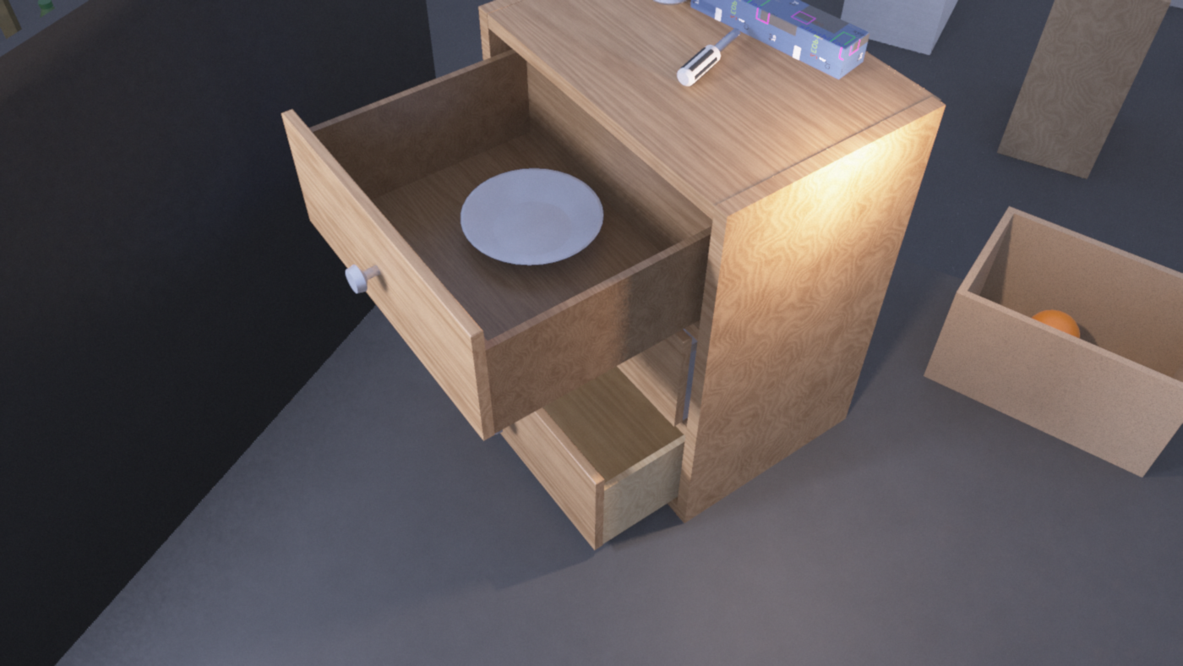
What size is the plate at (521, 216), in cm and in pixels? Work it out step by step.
True size ~ 15.3 cm
Opposite edges: (460, 216), (602, 216)
Size in pixels = 602 - 460 = 142 px
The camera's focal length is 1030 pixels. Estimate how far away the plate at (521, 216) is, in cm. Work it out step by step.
Depth = focal length * true size / size in pixels = 1030 * 15.3 / 142 = 111.0 cm
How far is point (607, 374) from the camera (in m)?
1.42
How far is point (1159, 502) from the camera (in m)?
1.31
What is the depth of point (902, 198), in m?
1.08
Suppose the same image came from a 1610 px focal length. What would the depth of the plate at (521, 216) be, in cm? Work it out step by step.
Depth = focal length * true size / size in pixels = 1610 * 15.3 / 142 = 173.5 cm
